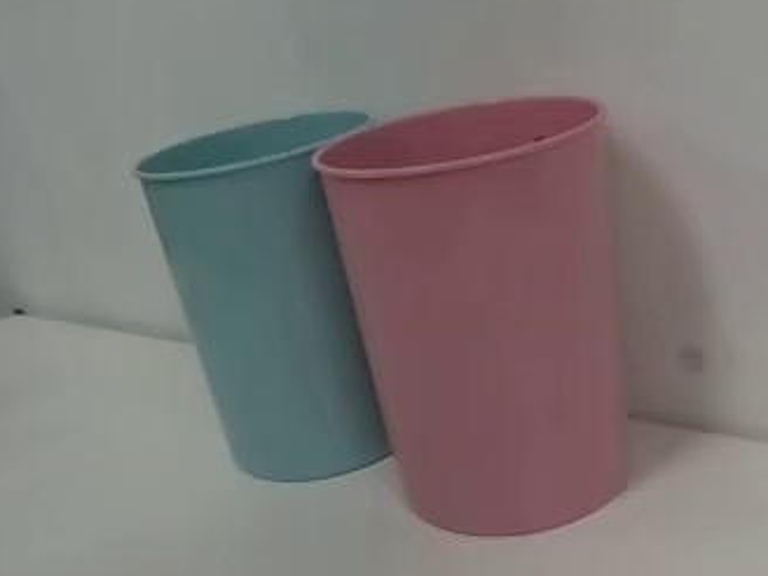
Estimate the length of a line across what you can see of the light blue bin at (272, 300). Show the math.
Real size ~ 26.7 cm
Edges: (251, 125), (271, 481)
Apparent size = sqrt((271 - 251)**2 + (481 - 125)**2) = 357 px
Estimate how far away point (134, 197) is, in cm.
88.1
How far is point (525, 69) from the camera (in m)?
0.57
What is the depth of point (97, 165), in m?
0.89
